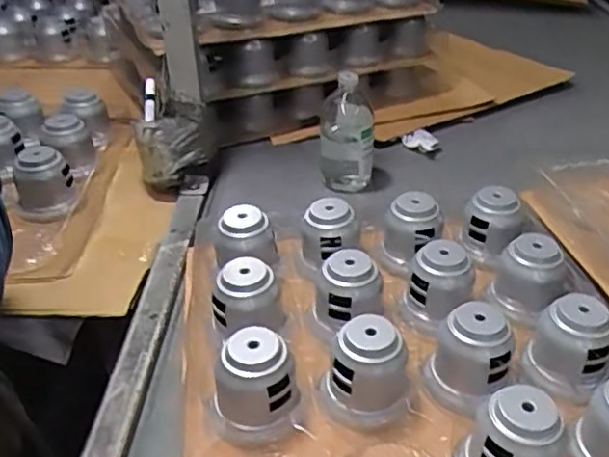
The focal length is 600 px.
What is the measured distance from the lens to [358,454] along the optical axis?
0.548 metres

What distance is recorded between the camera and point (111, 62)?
1282mm

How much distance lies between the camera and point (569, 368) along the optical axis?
57.7cm

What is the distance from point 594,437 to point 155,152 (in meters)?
0.658

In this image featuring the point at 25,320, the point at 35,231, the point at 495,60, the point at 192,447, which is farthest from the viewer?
the point at 495,60

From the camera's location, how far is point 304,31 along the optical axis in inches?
41.40

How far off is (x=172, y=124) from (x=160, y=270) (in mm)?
232

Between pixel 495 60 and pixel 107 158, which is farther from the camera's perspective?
pixel 495 60

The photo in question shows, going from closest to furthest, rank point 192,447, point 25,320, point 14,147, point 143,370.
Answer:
point 192,447
point 143,370
point 25,320
point 14,147

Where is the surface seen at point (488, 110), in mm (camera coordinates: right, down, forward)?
(354, -228, 1143)

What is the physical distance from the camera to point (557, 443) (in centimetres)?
46.3

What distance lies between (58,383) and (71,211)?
24.1 centimetres

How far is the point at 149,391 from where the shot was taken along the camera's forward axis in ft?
2.004

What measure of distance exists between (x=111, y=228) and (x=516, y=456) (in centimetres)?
61.5

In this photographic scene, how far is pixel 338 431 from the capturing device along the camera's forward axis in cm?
55.7

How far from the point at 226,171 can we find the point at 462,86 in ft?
1.730

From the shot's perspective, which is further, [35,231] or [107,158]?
[107,158]

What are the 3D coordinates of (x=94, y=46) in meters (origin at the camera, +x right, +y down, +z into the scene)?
(-0.445, -0.387, 1.311)

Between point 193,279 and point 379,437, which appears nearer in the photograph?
point 379,437

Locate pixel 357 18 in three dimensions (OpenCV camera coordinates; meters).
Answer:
(0.097, -0.386, 1.105)

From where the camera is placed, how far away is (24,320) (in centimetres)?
73.7

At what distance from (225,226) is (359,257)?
0.557ft

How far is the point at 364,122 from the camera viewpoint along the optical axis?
2.827ft
